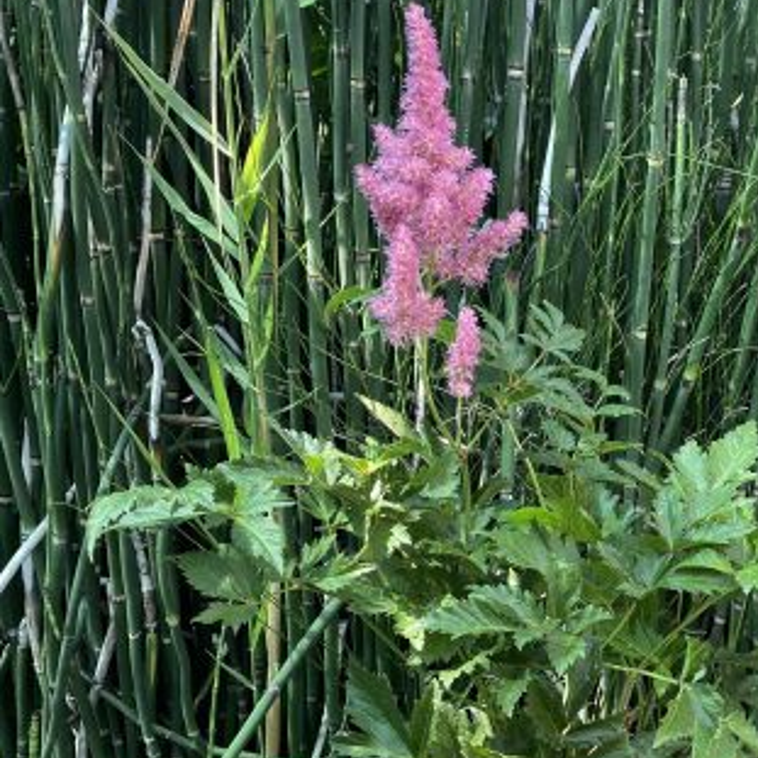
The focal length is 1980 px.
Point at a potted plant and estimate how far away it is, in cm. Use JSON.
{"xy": [544, 617], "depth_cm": 151.0}
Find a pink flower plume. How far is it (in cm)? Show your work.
Location: (430, 205)
Edges: (415, 6), (454, 391)
Size in the image = sqrt((454 - 415)^2 + (391 - 6)^2) = 387 px
Real size: about 29.7 cm
Distance = focal length * real size / size in the image = 1980 * 29.7 / 387 = 152.0 cm
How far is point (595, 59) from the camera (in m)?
1.845
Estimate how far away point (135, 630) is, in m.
2.006
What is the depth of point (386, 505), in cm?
159.7
